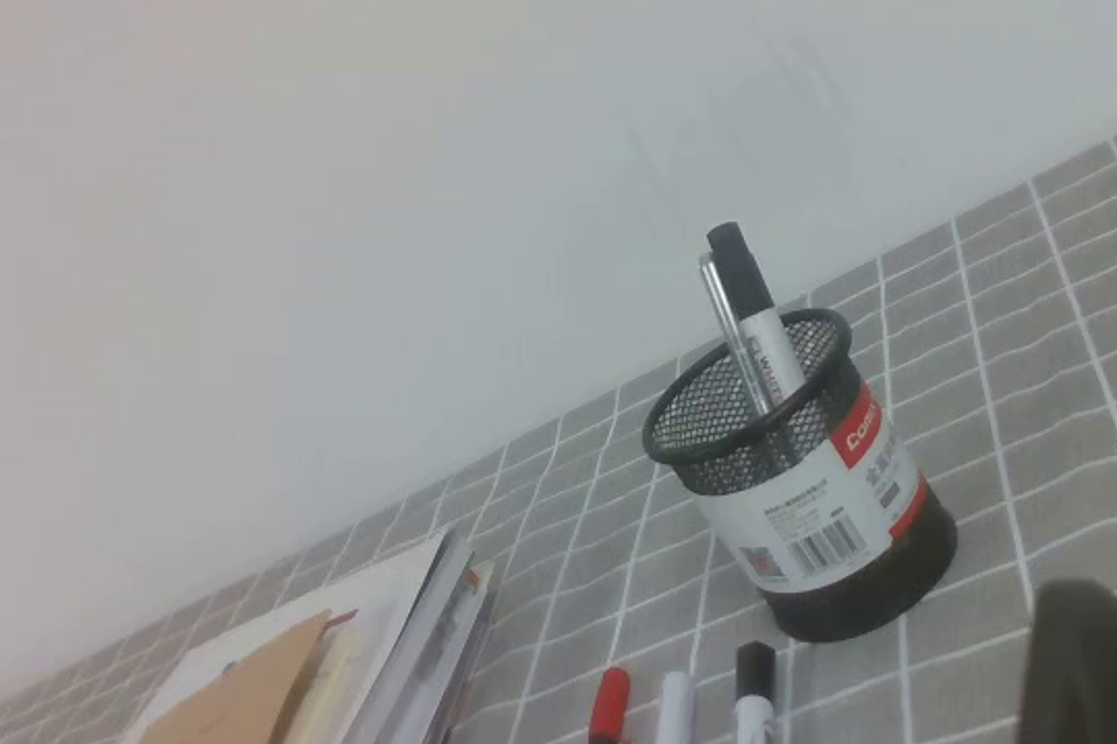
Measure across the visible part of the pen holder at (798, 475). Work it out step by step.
Real size ≈ 7.5 cm
Edges: (715, 531), (894, 435)
Apparent size = √((894 − 715)² + (531 − 435)²) = 203 px
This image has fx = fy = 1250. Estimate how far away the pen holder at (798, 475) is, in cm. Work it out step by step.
Distance from the camera = focal length × real size / apparent size = 1250 × 7.5 / 203 = 46.2 cm
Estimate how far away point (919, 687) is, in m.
0.432
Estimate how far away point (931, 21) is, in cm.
70.7
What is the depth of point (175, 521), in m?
0.973
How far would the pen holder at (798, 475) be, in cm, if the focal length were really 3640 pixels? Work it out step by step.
Distance from the camera = focal length × real size / apparent size = 3640 × 7.5 / 203 = 134.5 cm
